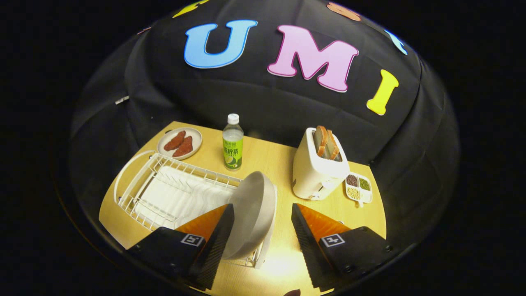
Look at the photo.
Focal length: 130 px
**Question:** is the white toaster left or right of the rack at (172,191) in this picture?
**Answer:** Right.

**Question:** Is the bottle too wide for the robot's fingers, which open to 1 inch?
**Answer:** Yes.

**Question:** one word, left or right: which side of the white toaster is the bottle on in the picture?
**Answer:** Left.

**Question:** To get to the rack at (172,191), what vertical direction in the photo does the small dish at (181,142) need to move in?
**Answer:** Down.

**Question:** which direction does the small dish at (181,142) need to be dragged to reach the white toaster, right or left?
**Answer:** Right.

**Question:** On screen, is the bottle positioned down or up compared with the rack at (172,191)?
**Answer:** Up.

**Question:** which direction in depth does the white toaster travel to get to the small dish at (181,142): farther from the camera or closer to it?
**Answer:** Farther.

